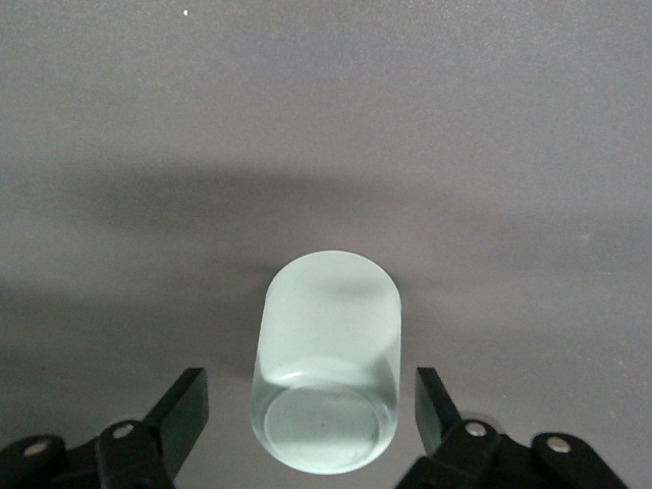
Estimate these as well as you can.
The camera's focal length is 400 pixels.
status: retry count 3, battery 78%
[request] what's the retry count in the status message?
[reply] the retry count is 3.
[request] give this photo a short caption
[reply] pale green cup between gripper fingers
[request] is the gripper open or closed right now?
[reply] it's open
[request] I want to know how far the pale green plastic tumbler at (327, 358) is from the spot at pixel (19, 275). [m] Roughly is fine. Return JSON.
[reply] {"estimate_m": 0.20}
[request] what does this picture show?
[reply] a pale green, see-through cup-like object sits on a plain grey surface between two black gripper fingers.
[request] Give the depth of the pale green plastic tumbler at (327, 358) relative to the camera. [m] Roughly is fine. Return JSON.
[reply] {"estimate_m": 0.14}
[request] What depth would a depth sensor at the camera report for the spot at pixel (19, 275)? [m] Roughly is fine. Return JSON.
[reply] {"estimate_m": 0.22}
